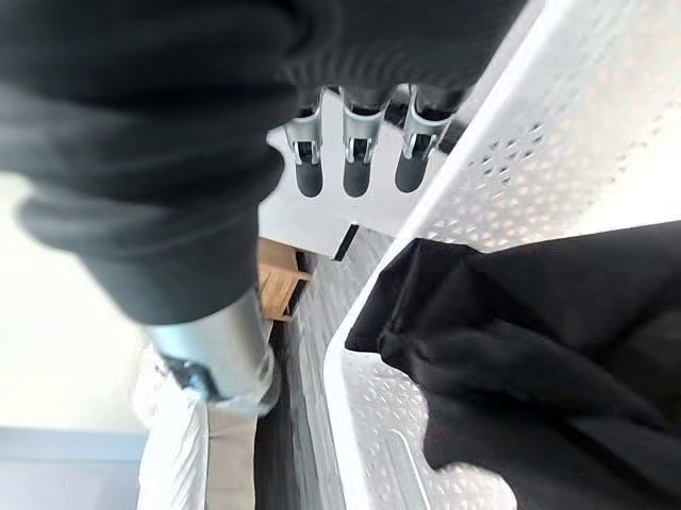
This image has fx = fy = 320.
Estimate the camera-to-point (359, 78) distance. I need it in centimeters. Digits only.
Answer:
6.6
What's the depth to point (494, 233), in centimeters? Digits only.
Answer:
23.5
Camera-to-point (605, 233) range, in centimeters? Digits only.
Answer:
16.4
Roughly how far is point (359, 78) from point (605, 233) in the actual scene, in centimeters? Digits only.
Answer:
16.8
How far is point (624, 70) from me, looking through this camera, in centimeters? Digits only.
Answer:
18.6
